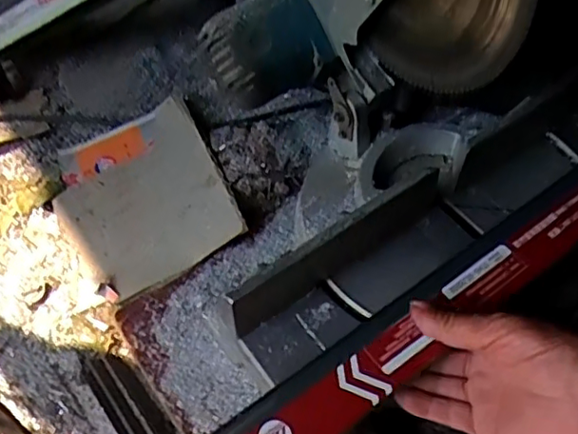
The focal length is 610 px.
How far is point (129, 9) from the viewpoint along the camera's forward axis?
95.5 cm

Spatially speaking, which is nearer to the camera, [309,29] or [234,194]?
[309,29]

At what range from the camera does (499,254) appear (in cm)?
48.7

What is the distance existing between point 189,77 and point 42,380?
1.367 ft

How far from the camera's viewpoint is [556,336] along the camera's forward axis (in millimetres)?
380

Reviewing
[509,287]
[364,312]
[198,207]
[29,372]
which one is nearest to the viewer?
[509,287]

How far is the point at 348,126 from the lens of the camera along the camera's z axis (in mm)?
599

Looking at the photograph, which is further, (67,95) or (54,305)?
(67,95)

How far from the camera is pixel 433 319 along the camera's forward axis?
42.3 centimetres

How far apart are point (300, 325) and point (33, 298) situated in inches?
12.02

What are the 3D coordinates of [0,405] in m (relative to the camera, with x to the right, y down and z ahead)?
(-0.275, 0.180, 0.585)

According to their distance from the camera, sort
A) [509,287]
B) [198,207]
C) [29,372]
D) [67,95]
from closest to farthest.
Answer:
[509,287]
[29,372]
[198,207]
[67,95]

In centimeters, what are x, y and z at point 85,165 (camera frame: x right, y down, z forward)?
(-24.7, -6.3, 74.0)

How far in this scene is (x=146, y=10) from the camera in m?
0.953

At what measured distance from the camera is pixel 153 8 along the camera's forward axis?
0.947 metres

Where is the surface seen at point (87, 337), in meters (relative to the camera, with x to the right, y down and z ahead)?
(-0.203, 0.122, 0.619)

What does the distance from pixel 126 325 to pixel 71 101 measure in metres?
0.343

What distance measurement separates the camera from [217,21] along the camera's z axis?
1.847 feet

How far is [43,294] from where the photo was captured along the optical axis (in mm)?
650

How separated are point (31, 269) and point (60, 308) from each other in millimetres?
64

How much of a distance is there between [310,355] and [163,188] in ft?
0.911

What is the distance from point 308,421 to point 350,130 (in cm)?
29.7
